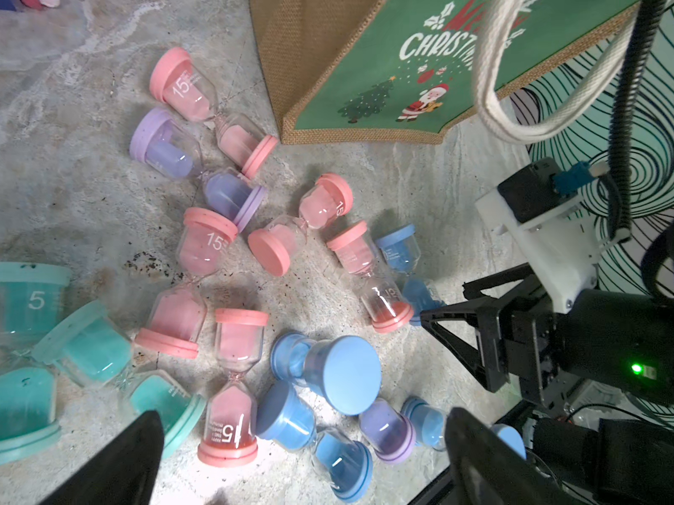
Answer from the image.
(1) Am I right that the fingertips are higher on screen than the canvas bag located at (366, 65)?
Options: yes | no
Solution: no
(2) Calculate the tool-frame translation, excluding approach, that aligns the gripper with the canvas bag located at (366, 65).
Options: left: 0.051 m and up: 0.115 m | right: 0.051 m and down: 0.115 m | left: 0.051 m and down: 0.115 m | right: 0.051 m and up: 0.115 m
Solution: right: 0.051 m and up: 0.115 m
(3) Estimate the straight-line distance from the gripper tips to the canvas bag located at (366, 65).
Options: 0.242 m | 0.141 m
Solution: 0.242 m
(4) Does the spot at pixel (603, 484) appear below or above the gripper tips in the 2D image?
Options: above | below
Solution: below
